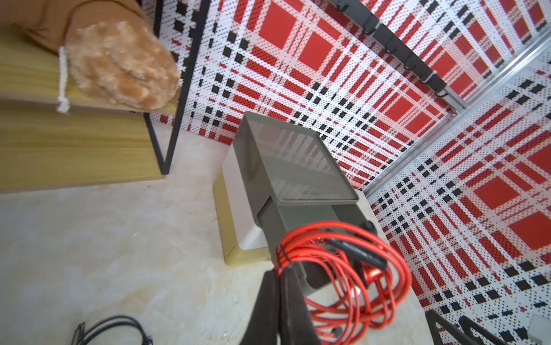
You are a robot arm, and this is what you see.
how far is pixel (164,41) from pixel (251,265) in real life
About 51.4 cm apart.
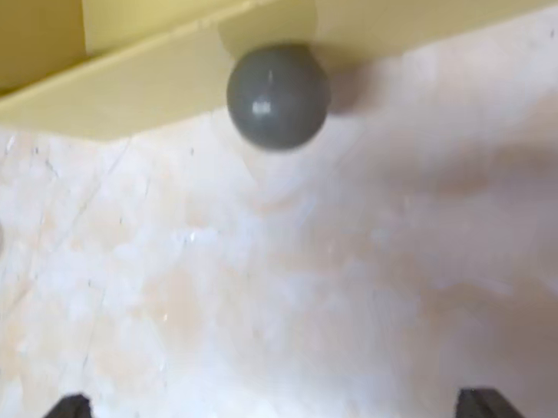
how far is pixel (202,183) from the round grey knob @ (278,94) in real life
About 6.4 cm apart.
